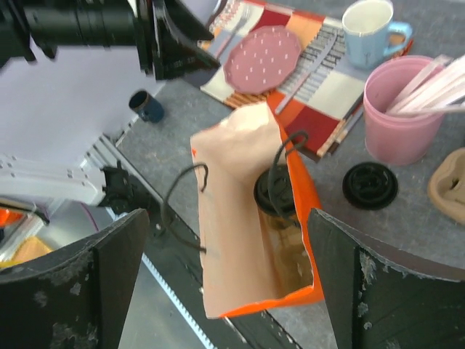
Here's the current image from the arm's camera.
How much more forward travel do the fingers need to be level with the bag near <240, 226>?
5.4 in.
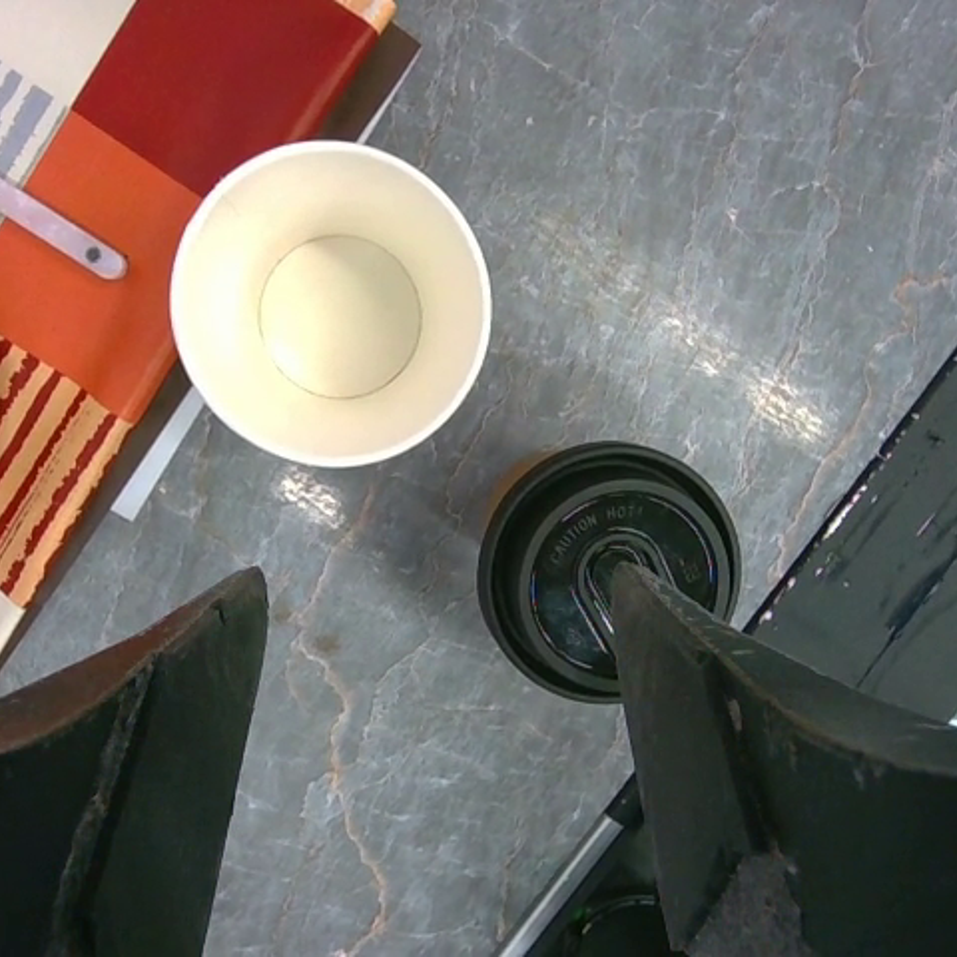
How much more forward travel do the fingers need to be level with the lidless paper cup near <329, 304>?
6.4 in.
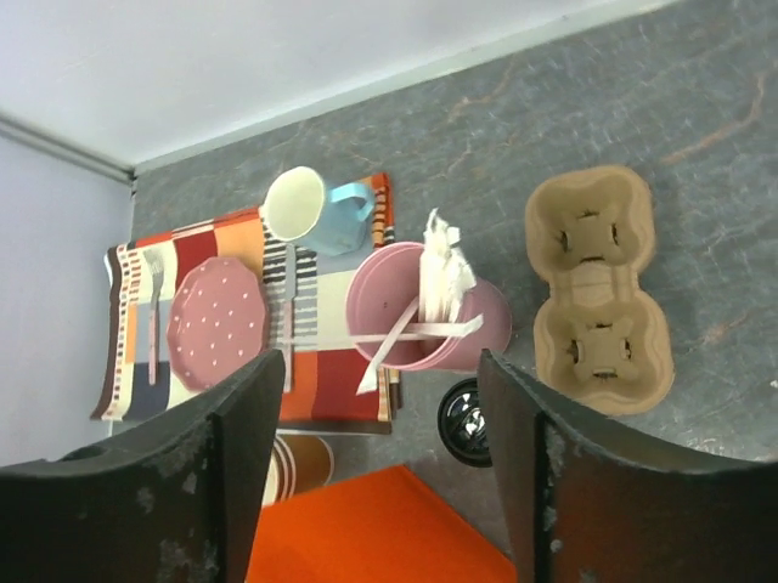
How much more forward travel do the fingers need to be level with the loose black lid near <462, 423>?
5.1 in.
